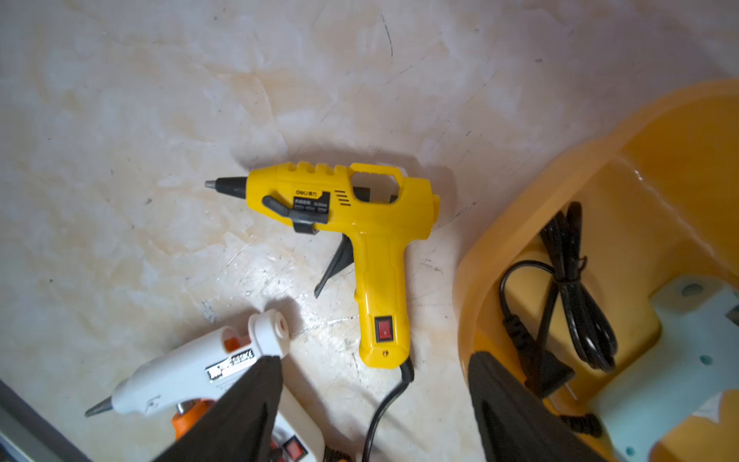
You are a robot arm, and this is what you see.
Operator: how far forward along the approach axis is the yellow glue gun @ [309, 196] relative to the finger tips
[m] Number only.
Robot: 0.077
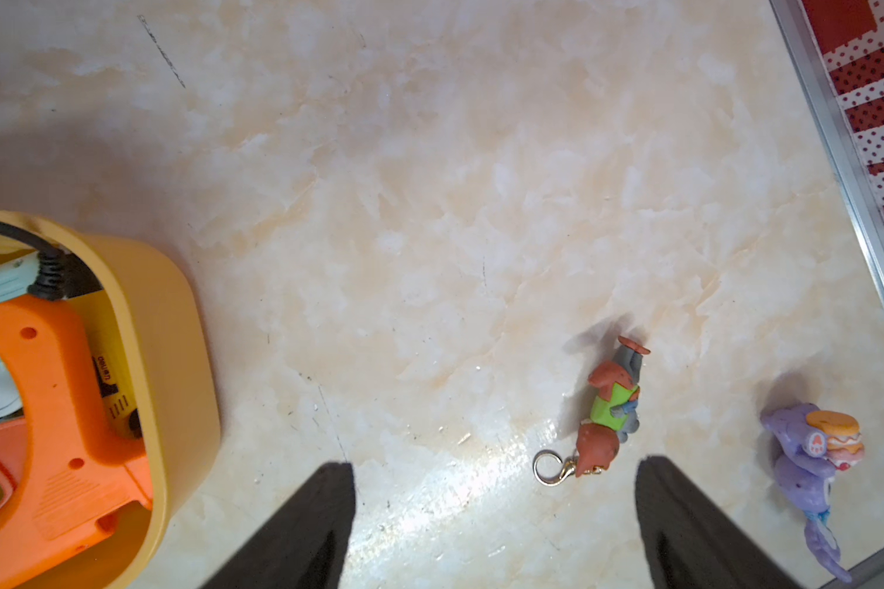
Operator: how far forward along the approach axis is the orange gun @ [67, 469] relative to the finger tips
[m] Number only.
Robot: 0.056
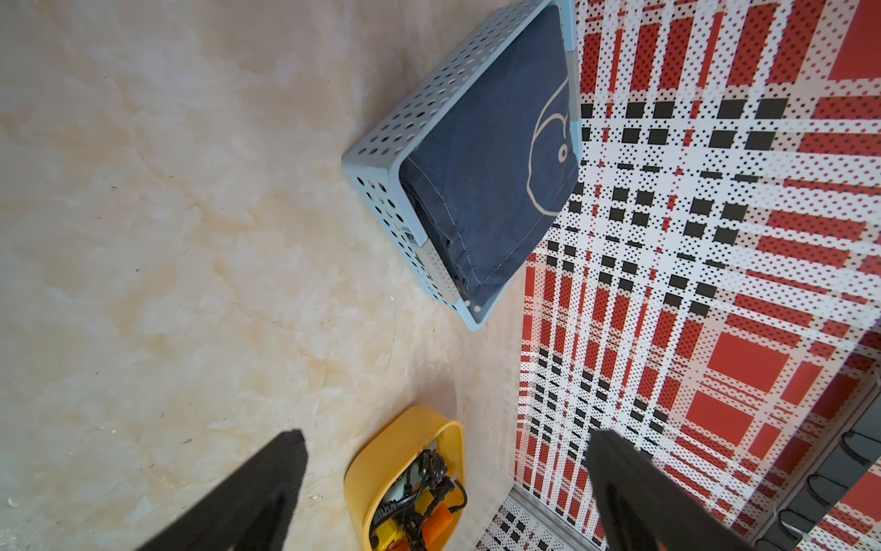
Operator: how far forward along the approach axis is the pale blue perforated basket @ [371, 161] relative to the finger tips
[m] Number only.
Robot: 0.176
